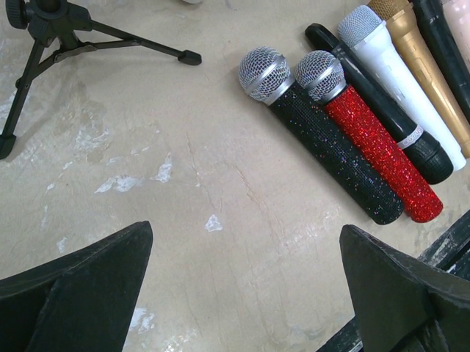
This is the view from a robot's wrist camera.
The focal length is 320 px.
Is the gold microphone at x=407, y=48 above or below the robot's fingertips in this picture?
The gold microphone at x=407, y=48 appears above the robot's fingertips in the picture.
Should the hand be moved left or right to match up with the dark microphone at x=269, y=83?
The answer is right.
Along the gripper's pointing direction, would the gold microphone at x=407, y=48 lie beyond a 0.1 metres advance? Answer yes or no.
Yes.
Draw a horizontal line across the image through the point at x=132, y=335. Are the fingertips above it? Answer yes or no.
Yes.
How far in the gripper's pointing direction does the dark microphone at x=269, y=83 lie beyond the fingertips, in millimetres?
184 millimetres or so.
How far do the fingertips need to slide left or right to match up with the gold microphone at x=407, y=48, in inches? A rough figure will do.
Around 7 inches to the right.
